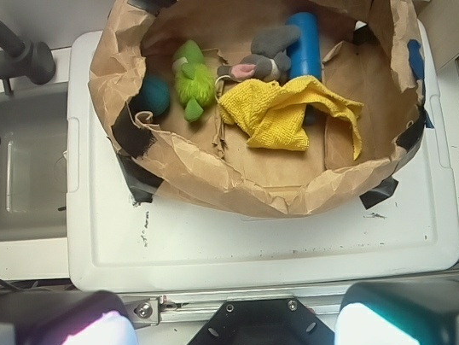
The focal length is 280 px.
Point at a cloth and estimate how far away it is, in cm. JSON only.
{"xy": [285, 111], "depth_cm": 24.7}
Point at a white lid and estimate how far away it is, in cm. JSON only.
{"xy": [264, 243], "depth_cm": 28.1}
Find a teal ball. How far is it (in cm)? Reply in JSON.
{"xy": [153, 95], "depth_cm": 26.3}
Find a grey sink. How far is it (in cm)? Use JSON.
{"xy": [16, 162], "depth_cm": 37.7}
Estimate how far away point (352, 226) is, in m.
0.279
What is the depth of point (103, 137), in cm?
29.9
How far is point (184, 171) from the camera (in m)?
0.171
